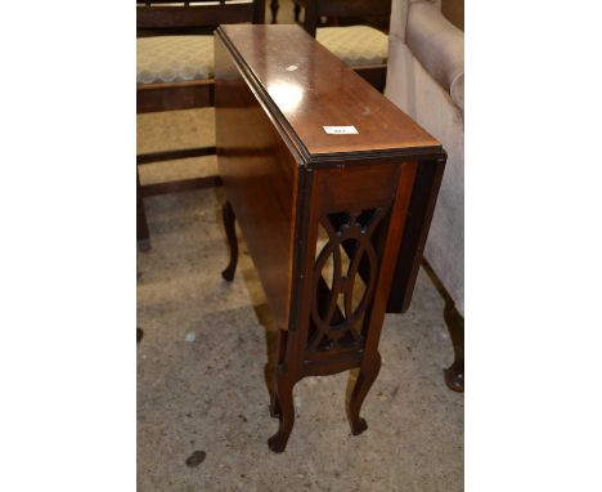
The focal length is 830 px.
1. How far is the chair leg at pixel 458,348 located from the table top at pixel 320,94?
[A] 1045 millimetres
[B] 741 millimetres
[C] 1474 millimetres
B
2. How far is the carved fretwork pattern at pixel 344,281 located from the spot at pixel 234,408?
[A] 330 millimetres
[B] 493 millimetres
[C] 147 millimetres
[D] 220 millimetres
B
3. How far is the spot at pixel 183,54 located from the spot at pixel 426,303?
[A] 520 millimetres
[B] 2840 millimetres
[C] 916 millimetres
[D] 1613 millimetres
C
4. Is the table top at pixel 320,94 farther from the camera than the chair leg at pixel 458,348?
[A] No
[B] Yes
A
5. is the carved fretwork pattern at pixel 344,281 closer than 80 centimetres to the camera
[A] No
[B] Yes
A
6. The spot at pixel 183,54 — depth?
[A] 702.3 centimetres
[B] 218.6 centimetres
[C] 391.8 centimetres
B
